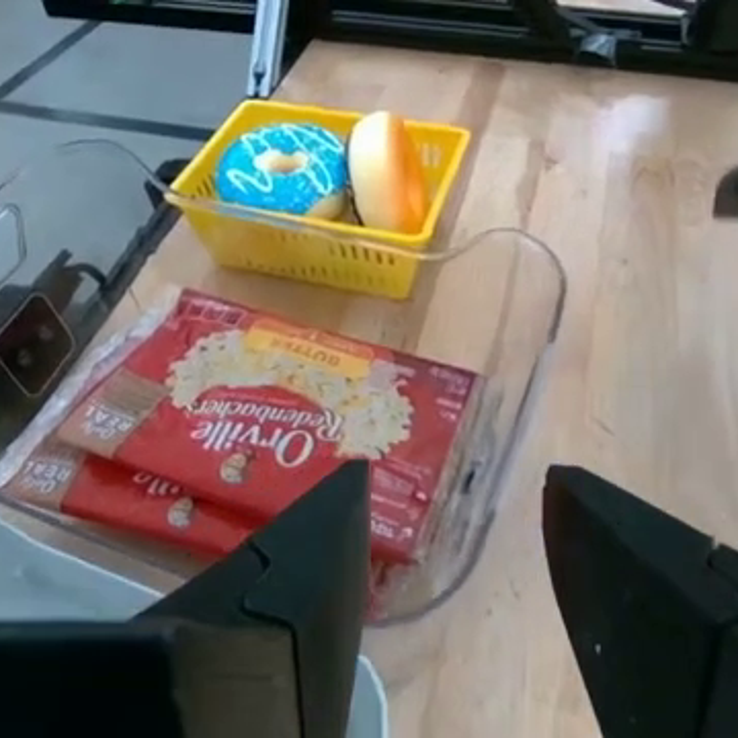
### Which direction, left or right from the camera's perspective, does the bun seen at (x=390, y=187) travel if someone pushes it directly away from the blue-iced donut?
right

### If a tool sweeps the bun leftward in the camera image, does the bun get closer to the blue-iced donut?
yes

